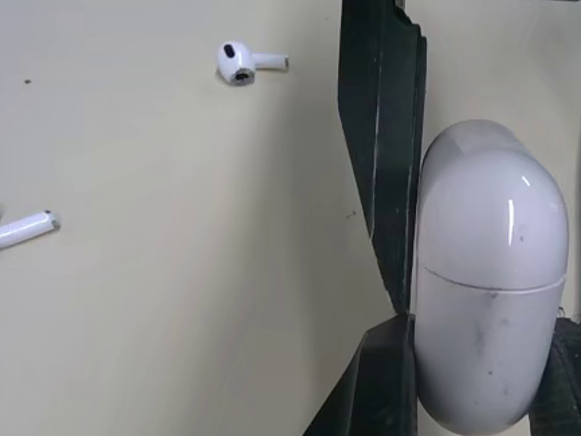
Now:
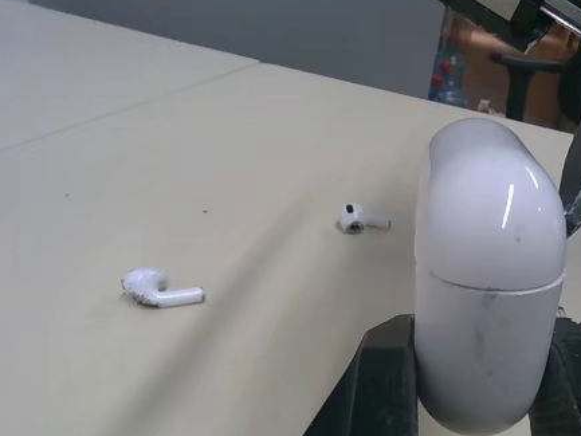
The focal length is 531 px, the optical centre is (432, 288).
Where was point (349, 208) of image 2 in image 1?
[228, 50]
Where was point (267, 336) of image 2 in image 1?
[154, 261]
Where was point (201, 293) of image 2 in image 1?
[51, 219]
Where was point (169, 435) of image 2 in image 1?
[52, 432]
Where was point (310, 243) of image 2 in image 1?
[187, 110]
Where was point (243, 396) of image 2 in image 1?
[139, 356]
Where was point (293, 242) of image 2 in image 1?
[163, 111]
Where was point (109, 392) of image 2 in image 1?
out of view
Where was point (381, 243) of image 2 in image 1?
[282, 95]
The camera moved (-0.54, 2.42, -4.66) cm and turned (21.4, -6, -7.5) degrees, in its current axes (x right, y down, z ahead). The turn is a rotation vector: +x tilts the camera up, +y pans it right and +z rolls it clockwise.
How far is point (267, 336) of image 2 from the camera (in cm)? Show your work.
Same point in image 1: (154, 261)
Lens distortion: small
Corrected for the turn = (154, 261) rotated by (-21.4, 6, 7.5) degrees = (205, 428)
Parallax in y = 428 − 336 = 92 px
Pixels from centre = 428 − 288 = 140 px
Depth = (focal length × move down − pixels from centre × move ahead) ÷ parallax = (531 × 2.42 − 140 × (-4.66)) ÷ 92 = (1285.02 − (-652.4)) ÷ 92 = 1937.42 ÷ 92 = 21.1 cm
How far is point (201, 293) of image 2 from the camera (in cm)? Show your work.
Same point in image 1: (51, 219)
Lens distortion: too large to triangulate
Depth by eye ≈ 21.8 cm
